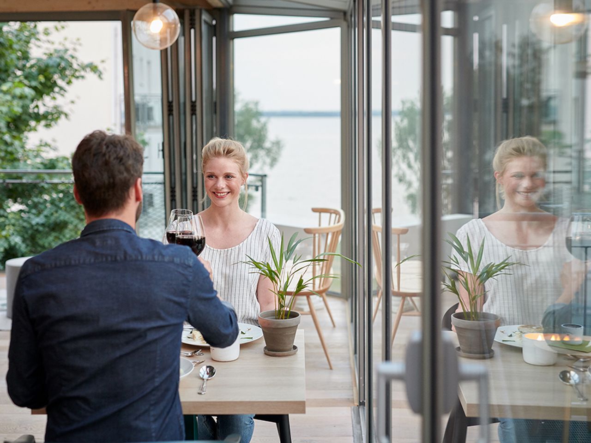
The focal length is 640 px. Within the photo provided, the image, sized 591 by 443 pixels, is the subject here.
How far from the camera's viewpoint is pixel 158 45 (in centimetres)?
320

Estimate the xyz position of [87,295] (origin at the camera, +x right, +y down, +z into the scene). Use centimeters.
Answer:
(-39, 14, 118)

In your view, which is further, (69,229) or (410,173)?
(69,229)

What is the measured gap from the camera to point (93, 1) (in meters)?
5.21

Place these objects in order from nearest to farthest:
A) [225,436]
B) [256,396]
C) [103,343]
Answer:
[103,343]
[256,396]
[225,436]

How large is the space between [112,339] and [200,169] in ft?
13.3

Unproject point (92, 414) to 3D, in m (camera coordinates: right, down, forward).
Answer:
(-0.38, 0.36, 1.19)

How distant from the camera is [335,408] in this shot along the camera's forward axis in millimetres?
3207

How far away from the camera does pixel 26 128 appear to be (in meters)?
7.11

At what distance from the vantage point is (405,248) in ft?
4.64

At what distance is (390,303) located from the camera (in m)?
1.62

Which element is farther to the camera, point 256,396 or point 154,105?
point 154,105

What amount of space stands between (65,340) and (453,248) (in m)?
0.72

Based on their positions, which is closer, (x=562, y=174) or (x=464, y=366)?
(x=562, y=174)

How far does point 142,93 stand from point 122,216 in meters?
4.06

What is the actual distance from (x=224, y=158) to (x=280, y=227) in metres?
3.19

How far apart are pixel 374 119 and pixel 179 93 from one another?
3.21 m

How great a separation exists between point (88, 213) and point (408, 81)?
27.3 inches

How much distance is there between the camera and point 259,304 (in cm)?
237

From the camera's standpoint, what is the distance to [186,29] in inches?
200

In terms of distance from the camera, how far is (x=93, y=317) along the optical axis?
1.17m

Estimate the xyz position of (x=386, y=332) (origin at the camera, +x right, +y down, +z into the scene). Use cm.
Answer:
(23, 29, 164)

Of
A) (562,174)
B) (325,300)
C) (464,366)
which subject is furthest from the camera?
(325,300)
